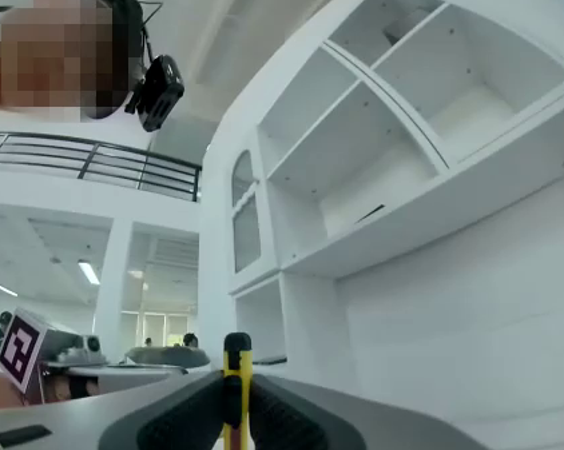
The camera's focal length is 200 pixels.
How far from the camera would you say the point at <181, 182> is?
approx. 2501mm
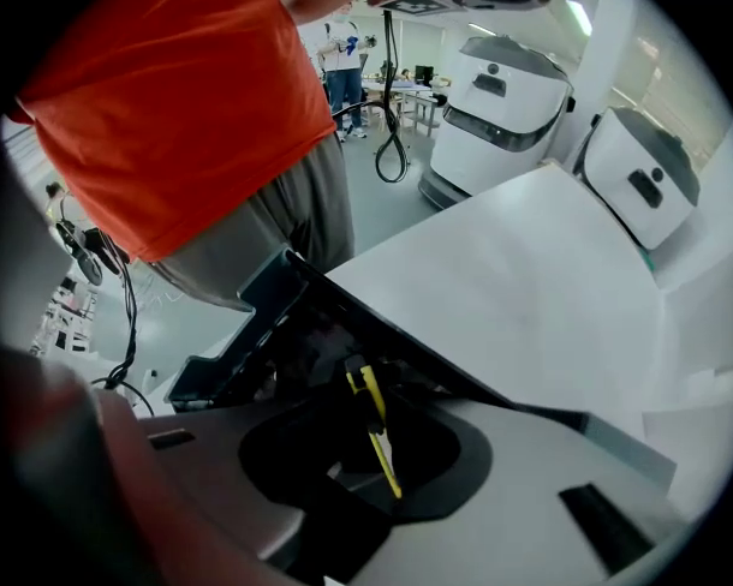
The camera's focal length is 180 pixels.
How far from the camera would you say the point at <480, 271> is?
approx. 174mm
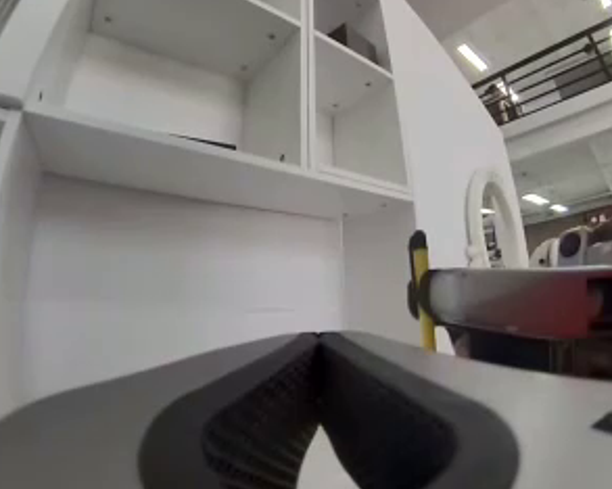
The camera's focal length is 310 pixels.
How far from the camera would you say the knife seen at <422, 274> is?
approx. 156mm
